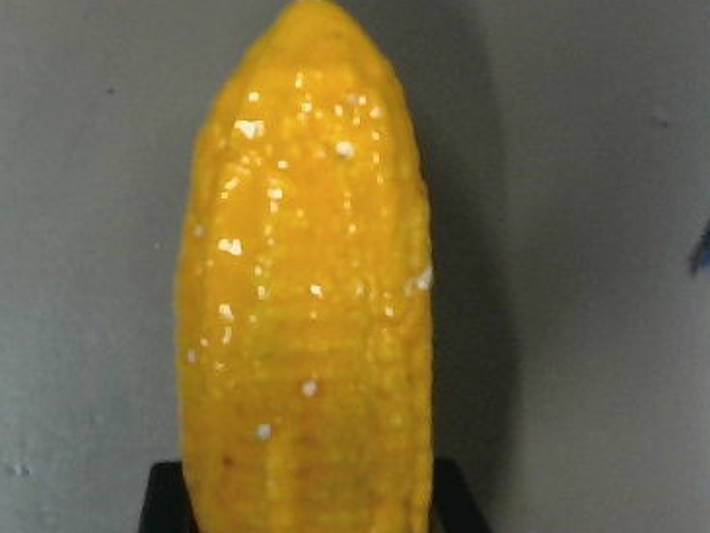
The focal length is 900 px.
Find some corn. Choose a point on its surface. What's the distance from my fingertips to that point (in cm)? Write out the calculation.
Where the fingertips would meet: pixel (304, 522), depth: about 16.0 cm
Corn: pixel (302, 279), depth: about 13.4 cm
Forward = object depth - fingertip depth = 13.4 - 16.0 = -2.6 cm
Right of the fingertips: about -0.2 cm
Down from the fingertips: about -4.6 cm
Total distance = sqrt(forward^2 + right^2 + down^2) = sqrt((-2.6)^2 + (-0.2)^2 + (-4.6)^2) = 5.3 cm
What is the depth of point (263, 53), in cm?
14.0
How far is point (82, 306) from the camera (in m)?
0.170
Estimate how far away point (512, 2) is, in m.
0.165
